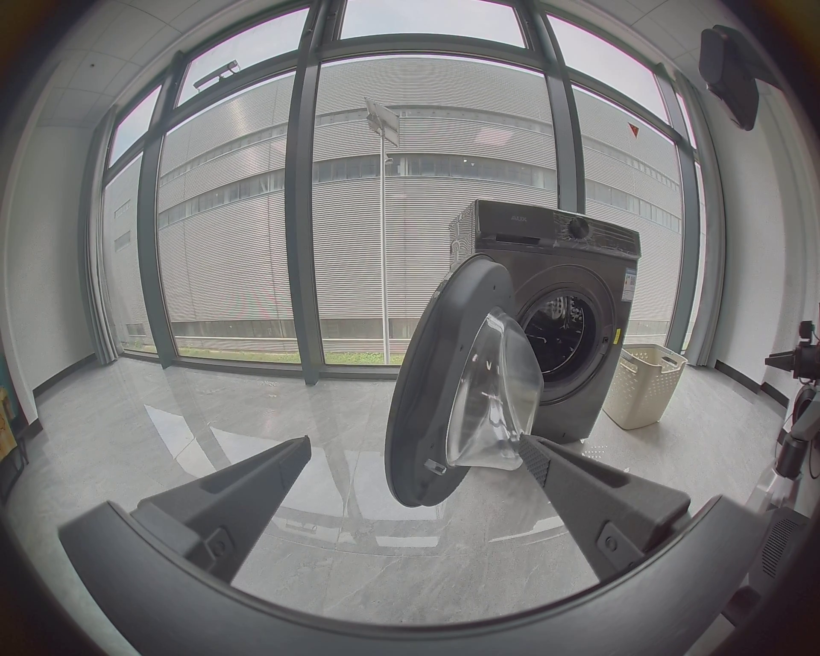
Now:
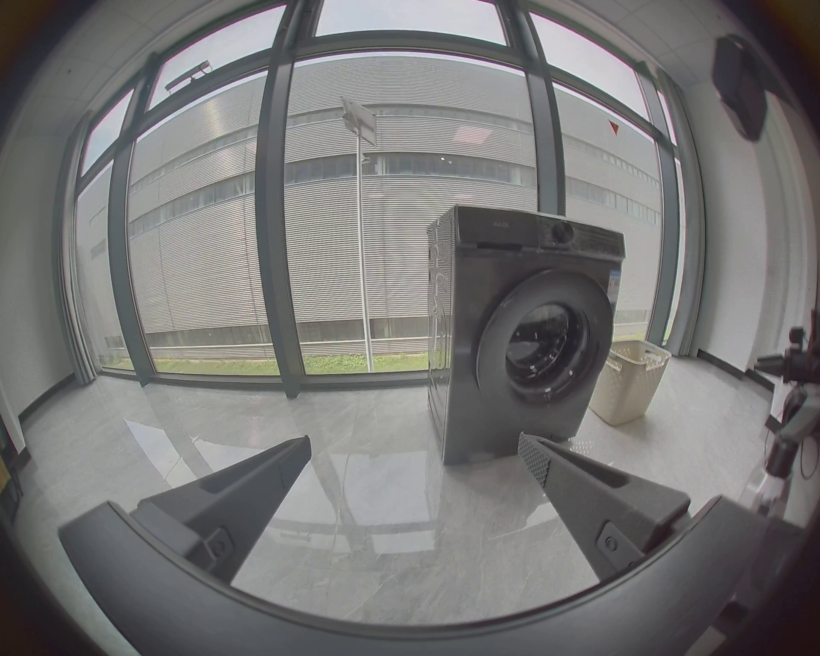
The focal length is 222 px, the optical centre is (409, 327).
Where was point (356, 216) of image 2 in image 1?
[379, 216]
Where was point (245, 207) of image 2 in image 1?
[269, 205]
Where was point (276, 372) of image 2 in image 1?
[296, 360]
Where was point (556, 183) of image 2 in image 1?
[576, 185]
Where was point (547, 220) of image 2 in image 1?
[563, 215]
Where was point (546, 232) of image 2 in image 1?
[563, 228]
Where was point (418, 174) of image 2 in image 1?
[440, 175]
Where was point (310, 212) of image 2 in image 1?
[333, 211]
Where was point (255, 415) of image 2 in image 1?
[272, 402]
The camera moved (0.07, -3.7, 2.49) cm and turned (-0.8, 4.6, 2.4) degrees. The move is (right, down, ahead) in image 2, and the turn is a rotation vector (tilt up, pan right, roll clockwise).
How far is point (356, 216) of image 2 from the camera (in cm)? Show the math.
Match in image 1: (379, 216)
Lens distortion: too large to triangulate
Depth ≈ 101.7 cm
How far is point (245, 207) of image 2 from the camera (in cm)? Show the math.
Match in image 1: (269, 205)
Lens distortion: too large to triangulate
Depth ≈ 93.0 cm
